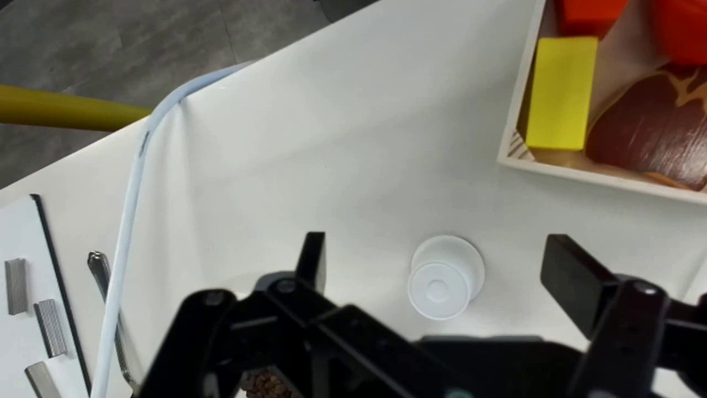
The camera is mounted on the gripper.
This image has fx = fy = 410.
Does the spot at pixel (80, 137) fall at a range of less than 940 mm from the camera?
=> no
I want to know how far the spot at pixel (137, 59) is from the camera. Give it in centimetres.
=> 149.5 cm
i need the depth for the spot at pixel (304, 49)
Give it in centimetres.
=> 31.4 cm
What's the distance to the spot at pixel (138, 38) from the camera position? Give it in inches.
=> 58.6 in
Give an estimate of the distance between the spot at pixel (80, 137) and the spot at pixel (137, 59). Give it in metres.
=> 0.405 m
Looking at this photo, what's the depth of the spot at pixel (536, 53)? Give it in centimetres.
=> 23.0 cm
